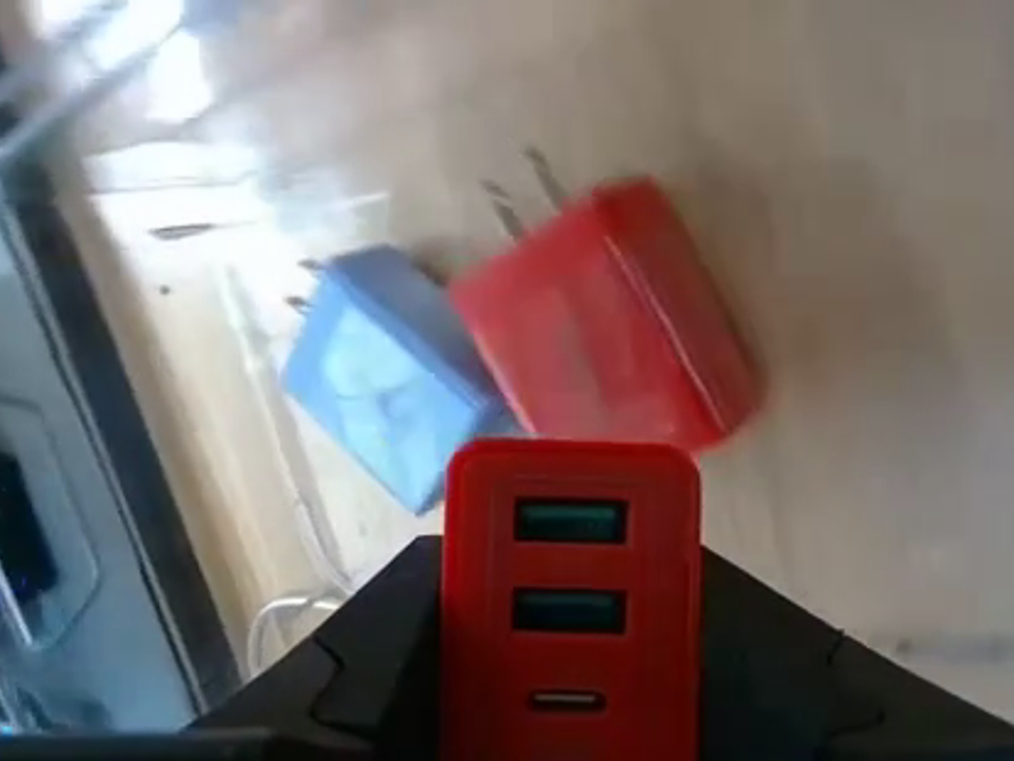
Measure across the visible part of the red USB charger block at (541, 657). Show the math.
Actual size ≈ 2.7 cm
Opposite edges: (441, 655), (701, 661)
Size in pixels = √((701 - 441)² + (661 - 655)²) = 260 px
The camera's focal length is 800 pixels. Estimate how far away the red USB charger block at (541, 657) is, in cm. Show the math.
Depth = focal length · actual size / size in pixels = 800 · 2.7 / 260 = 8.3 cm
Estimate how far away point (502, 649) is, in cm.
8.3
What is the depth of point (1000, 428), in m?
0.147
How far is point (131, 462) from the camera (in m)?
0.331
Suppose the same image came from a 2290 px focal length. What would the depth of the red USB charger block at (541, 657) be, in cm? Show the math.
Depth = focal length · actual size / size in pixels = 2290 · 2.7 / 260 = 23.8 cm
